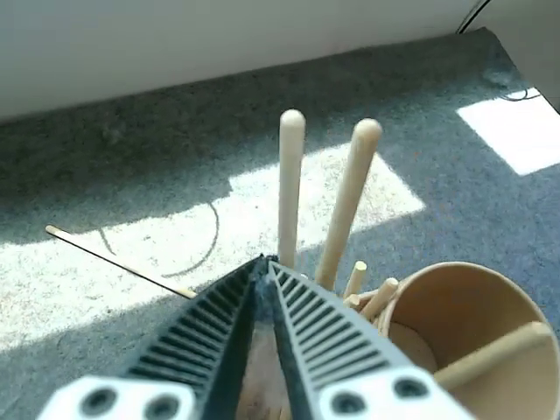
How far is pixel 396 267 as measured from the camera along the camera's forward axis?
377 mm

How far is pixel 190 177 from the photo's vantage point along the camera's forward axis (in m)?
0.38

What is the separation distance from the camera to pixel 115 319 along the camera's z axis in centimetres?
31.0

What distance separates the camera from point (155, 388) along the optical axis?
7.5 cm

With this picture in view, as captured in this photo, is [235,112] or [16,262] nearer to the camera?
[16,262]

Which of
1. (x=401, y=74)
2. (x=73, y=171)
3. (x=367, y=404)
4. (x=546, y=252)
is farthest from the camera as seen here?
(x=401, y=74)

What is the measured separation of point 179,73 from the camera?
1.366ft

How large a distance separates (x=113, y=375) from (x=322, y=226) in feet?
1.02

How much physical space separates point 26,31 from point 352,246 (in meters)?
0.33

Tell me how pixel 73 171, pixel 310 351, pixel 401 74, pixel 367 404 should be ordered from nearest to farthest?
pixel 367 404
pixel 310 351
pixel 73 171
pixel 401 74

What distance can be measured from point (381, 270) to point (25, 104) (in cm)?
36.6

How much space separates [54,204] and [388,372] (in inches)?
13.47

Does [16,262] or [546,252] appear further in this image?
[546,252]

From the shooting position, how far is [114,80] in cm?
38.8

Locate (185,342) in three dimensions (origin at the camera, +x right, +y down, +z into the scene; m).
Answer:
(-0.023, 0.032, 0.094)

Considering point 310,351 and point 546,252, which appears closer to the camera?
point 310,351

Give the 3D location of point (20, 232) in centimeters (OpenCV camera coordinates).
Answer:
(-21.4, 1.8, 32.7)

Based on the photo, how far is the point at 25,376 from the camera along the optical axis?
280 millimetres

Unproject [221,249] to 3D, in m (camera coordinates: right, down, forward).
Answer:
(-0.052, 0.036, 0.353)

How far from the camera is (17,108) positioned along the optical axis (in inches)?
14.52

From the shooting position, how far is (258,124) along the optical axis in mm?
424

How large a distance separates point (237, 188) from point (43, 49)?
199 mm

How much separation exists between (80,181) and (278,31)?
251 millimetres
